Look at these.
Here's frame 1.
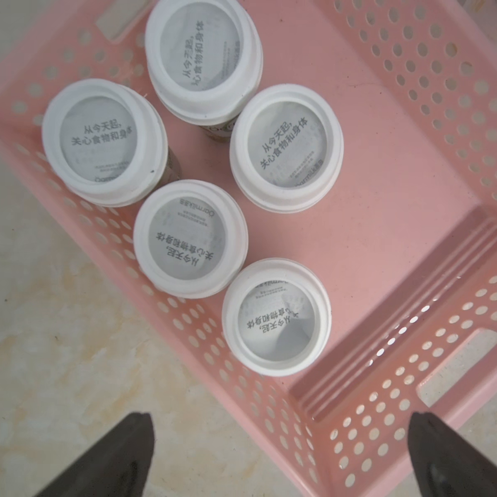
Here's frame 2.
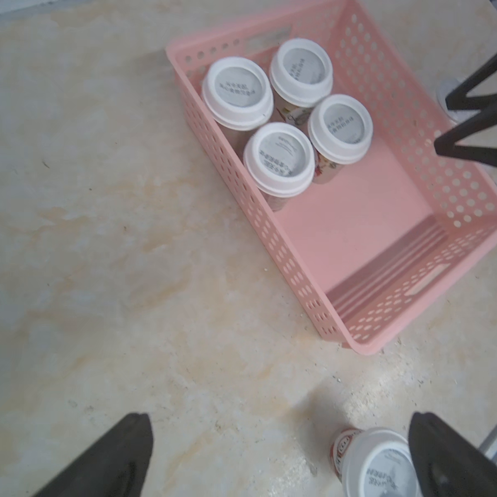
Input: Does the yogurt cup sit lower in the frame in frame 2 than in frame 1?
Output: no
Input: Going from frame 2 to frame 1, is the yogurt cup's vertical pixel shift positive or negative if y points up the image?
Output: negative
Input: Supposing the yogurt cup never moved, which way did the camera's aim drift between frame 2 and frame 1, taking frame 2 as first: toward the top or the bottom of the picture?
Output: the top
